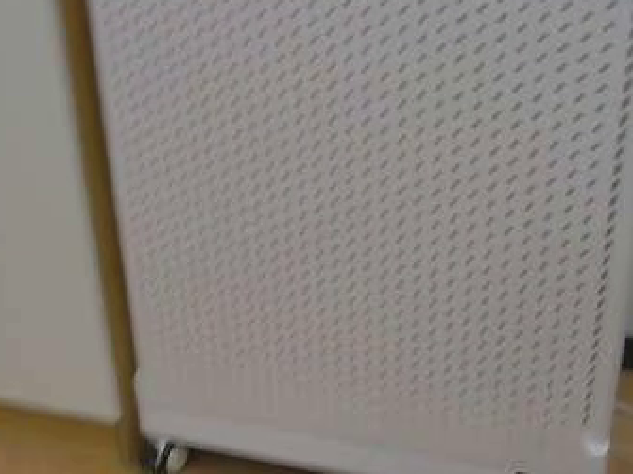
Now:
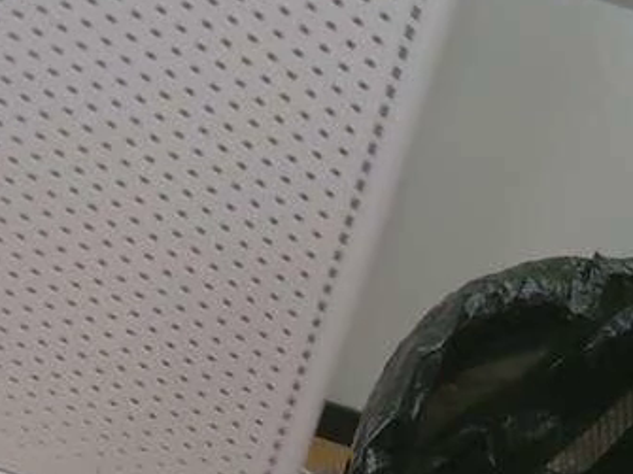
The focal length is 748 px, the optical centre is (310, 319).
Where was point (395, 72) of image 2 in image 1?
[630, 70]
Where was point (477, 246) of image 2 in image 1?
out of view
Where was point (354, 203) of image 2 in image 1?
[615, 186]
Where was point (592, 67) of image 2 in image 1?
out of view
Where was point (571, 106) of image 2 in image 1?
out of view
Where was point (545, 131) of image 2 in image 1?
out of view
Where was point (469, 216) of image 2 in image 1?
out of view
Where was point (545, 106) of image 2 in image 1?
out of view
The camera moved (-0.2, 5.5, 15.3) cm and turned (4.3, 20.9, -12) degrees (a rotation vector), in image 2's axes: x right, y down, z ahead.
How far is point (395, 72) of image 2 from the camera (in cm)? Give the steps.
Match in image 1: (630, 70)
Lens distortion: small
Corrected for the turn = (630, 70) rotated by (-4.3, -20.9, 12) degrees = (372, 187)
Parallax in y = 187 - 72 = 115 px
Pixels from centre = 187 - 319 = -132 px
Depth = (focal length * move down - pixels from centre * move ahead) / parallax = (748 * 5.5 - (-132) * 15.3) / 115 = (4114 - (-2019.6)) / 115 = 6133.6 / 115 = 53.3 cm
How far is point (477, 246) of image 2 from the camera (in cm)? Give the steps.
Match in image 1: out of view, so can't triangulate
Estimated depth ~ 103.3 cm
